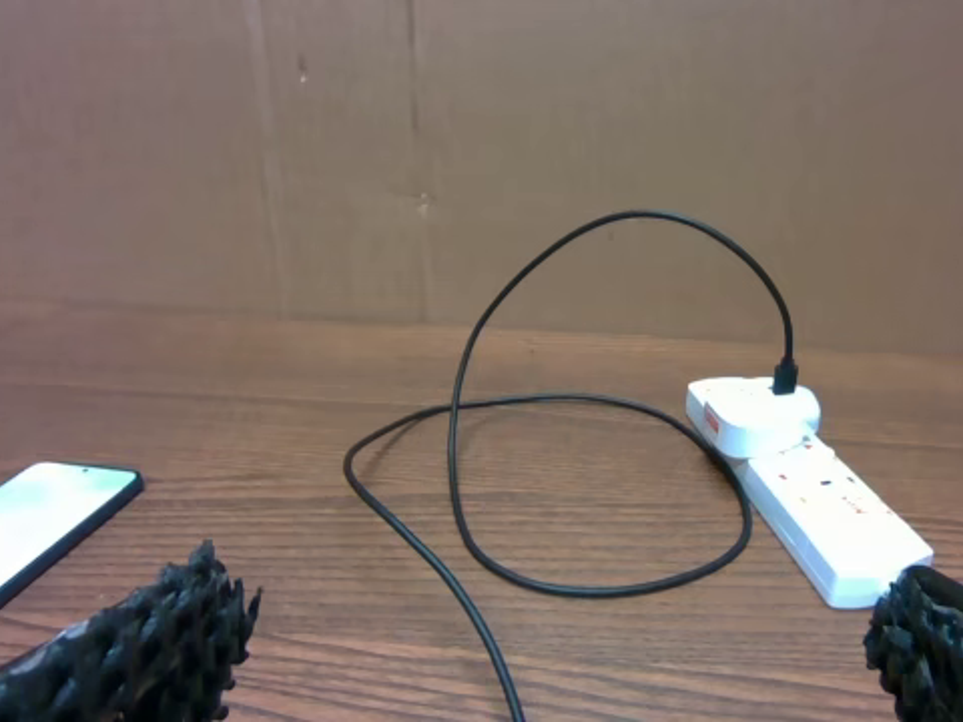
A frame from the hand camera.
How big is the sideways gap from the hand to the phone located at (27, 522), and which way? Left 303mm
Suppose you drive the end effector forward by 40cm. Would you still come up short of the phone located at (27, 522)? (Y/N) N
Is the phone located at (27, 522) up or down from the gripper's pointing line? Down
